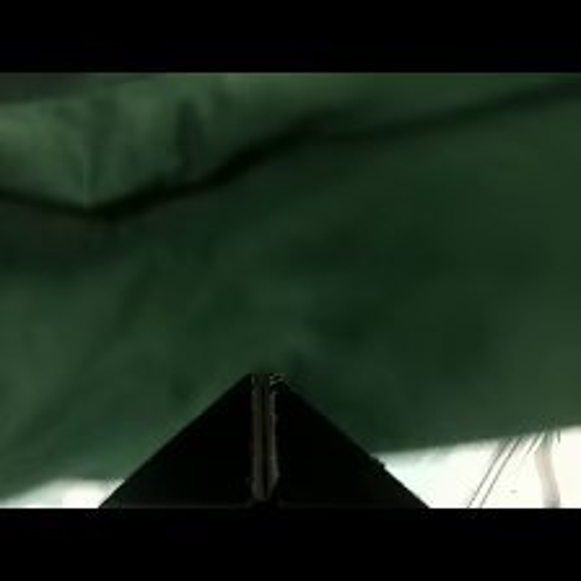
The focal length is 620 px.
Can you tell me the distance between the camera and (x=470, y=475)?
19.01 inches

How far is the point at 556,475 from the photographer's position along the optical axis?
0.600m

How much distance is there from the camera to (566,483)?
24.23 inches

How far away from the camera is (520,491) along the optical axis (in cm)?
54.3

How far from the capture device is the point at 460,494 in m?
0.473

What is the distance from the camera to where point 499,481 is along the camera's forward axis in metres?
0.514

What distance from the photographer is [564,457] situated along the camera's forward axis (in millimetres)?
611

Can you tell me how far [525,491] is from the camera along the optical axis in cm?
54.9
